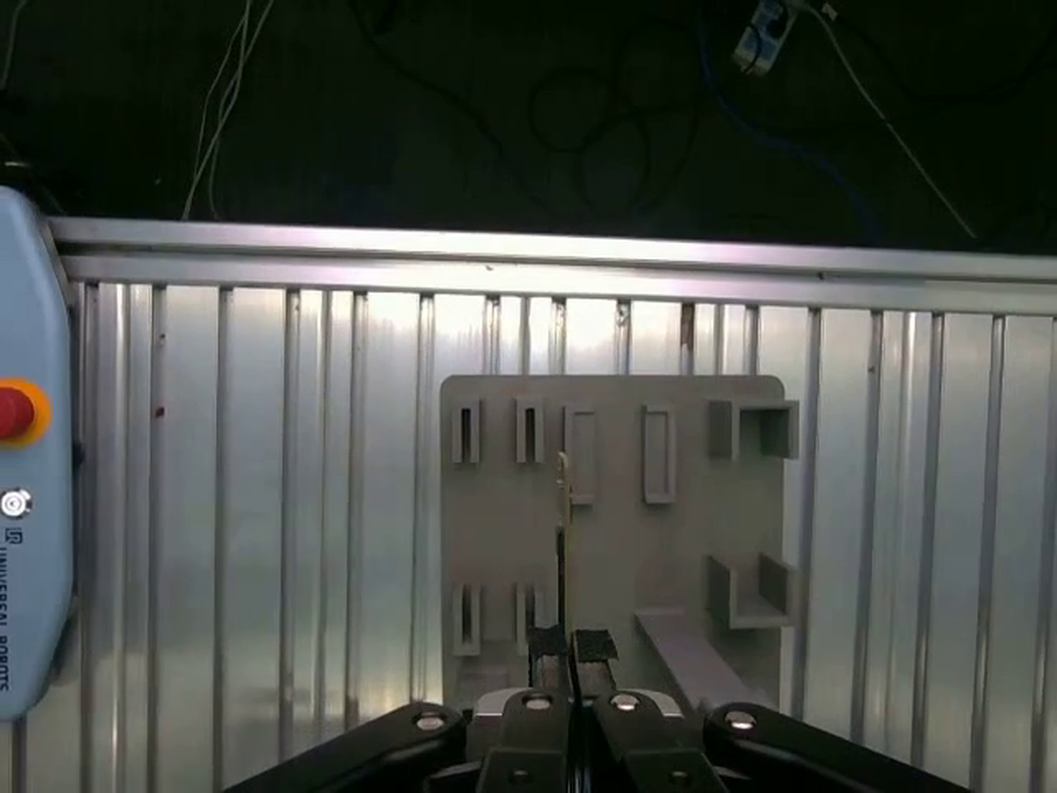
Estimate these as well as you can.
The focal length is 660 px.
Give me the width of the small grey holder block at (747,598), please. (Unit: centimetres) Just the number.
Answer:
4.9
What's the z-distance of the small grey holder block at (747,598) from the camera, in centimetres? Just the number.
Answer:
39.0
